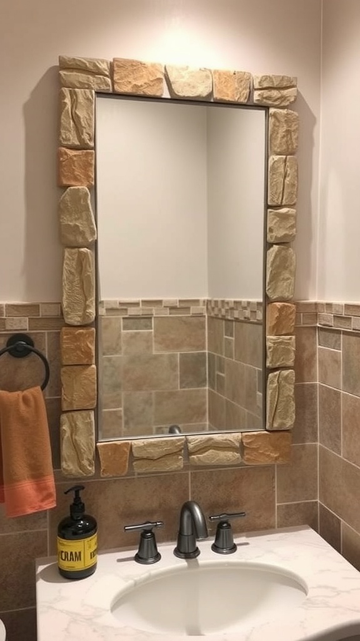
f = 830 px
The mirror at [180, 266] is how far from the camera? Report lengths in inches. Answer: It's roughly 86.6 in from the lens.
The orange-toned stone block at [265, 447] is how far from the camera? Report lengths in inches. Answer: It's roughly 84.2 in from the lens.
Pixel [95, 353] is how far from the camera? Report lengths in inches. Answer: It's roughly 79.8 in from the lens.
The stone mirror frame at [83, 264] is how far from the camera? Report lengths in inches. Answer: It's roughly 78.9 in from the lens.
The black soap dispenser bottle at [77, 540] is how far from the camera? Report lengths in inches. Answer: It's roughly 75.5 in from the lens.
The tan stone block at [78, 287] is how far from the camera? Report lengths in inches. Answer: It's roughly 78.8 in from the lens.
